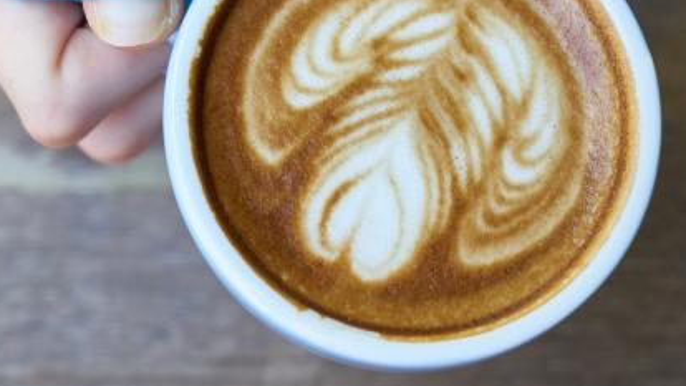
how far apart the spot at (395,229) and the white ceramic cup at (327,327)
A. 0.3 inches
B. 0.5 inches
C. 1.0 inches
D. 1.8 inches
C. 1.0 inches
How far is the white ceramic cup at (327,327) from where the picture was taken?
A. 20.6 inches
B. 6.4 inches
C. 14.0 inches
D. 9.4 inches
D. 9.4 inches
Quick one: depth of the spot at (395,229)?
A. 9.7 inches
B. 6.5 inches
A. 9.7 inches
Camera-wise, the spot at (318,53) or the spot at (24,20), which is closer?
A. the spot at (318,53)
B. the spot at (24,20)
A. the spot at (318,53)
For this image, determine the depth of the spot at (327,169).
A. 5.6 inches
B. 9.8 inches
B. 9.8 inches
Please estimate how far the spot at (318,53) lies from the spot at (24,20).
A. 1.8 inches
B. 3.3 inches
B. 3.3 inches
